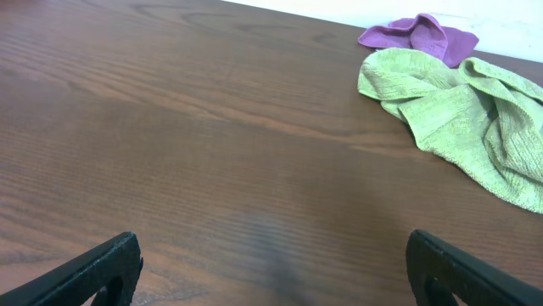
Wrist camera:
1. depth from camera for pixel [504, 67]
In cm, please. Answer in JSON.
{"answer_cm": 50.7}
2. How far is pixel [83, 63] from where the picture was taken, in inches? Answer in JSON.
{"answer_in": 14.3}
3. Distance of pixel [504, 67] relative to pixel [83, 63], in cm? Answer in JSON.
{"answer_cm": 70.1}
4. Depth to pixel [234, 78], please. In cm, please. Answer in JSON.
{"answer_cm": 38.0}
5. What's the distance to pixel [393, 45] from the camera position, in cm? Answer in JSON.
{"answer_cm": 48.1}
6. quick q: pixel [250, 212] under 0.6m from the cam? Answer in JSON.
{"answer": true}
